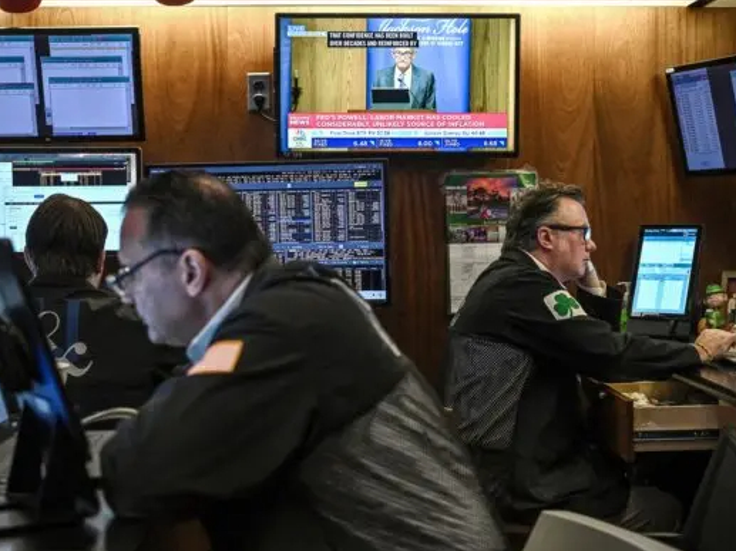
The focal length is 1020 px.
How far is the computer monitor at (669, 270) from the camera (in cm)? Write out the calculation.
Edge pixels: (671, 225), (657, 316)
True size ≈ 35.5 cm
Size in pixels = sqrt((671 - 657)^2 + (316 - 225)^2) = 92 px
Distance from the camera = focal length * true size / size in pixels = 1020 * 35.5 / 92 = 393.6 cm
